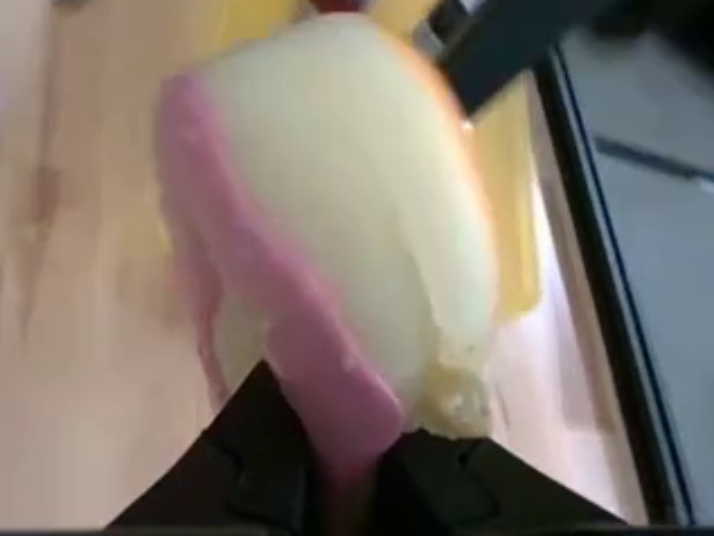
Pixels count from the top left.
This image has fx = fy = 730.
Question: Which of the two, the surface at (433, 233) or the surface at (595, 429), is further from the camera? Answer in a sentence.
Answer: The surface at (595, 429) is the farther one.

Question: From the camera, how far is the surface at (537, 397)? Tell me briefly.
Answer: About 43.4 centimeters.

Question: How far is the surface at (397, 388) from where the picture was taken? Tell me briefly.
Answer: Roughly 7.9 centimeters from the viewpoint.

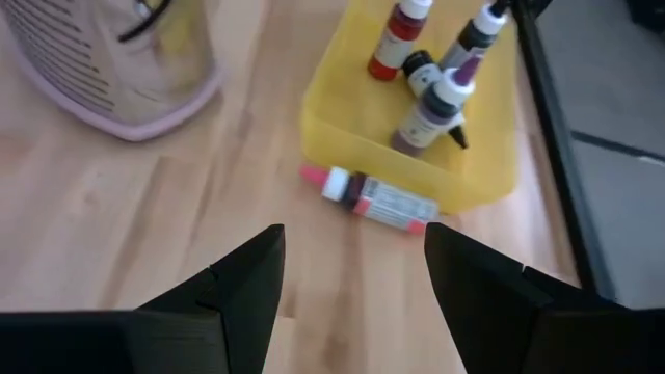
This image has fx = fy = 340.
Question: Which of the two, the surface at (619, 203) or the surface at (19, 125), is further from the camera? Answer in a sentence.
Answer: The surface at (619, 203) is the farther one.

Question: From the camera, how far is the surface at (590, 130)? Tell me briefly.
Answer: About 185.7 centimeters.

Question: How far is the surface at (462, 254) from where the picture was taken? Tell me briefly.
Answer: Roughly 8.3 centimeters from the viewpoint.

